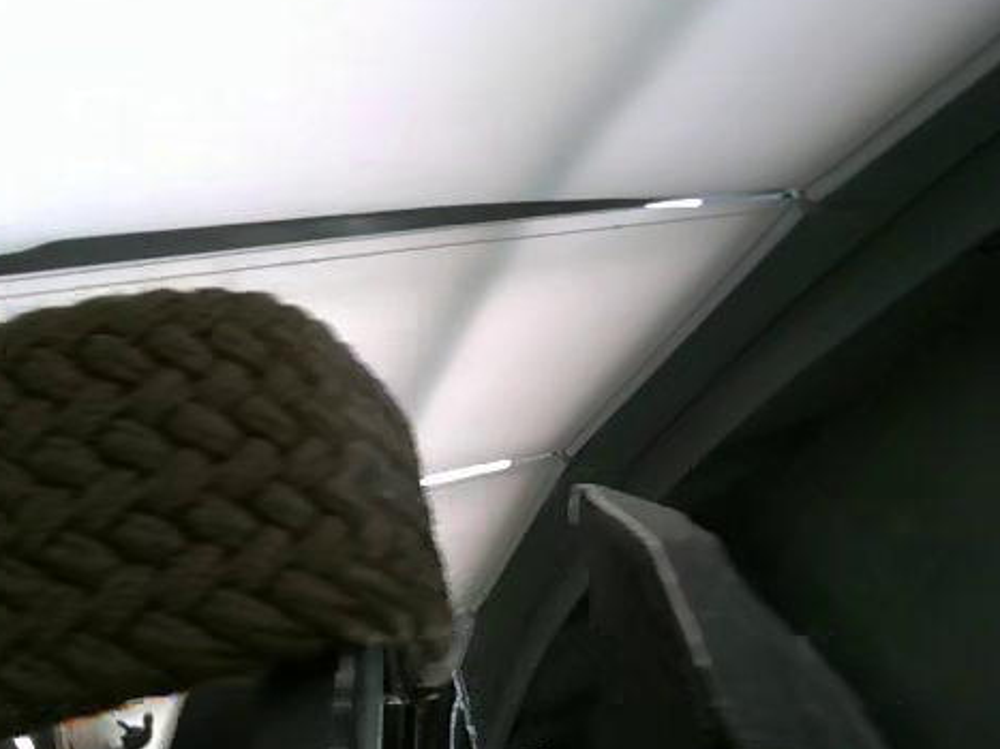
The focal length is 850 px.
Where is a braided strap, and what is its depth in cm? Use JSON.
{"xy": [54, 531], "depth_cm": 6.8}
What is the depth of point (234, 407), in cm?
7.2
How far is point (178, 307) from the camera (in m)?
0.075
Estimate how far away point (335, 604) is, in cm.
6.7
